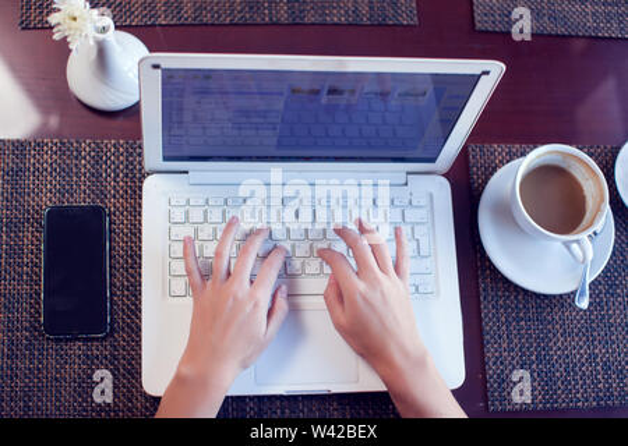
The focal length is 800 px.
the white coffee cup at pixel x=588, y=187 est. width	3.8 inches
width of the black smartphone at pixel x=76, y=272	2.6 inches
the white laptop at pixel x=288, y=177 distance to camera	32.2 inches
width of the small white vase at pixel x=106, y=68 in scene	3.5 inches
